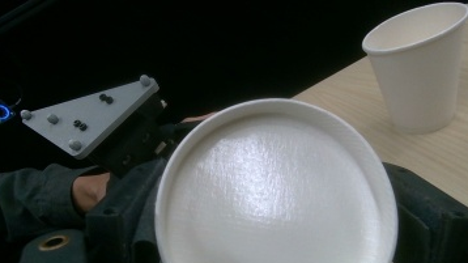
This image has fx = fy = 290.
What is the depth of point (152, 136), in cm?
19.0
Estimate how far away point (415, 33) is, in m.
0.302
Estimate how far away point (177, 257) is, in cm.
7.1
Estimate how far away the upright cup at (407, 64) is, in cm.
26.1
